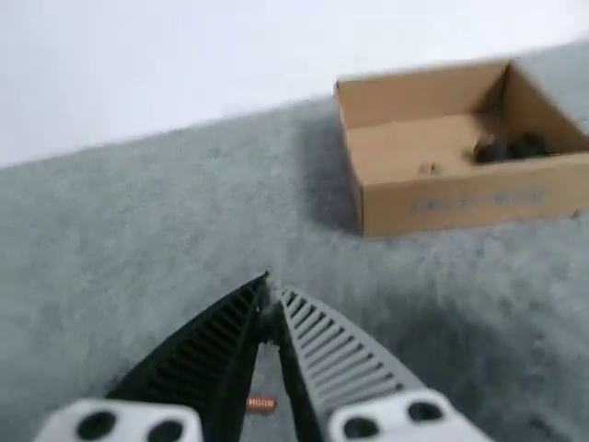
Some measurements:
deeper object, the point at (156, 52) vs the point at (14, 299)	point at (156, 52)
deeper object, the point at (501, 112) vs the point at (563, 376)	point at (501, 112)
deeper object, the point at (119, 315) vs the point at (271, 110)	point at (271, 110)
depth of the point at (373, 112) (centimetres)	39.1
the point at (271, 110)–the point at (119, 315) distance (centimetres)	27.4
